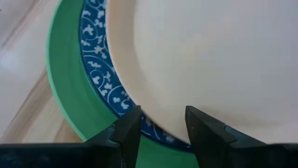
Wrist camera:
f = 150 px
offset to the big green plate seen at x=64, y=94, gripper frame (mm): 77 left, 9 up, 11 forward
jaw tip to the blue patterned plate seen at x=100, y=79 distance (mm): 59
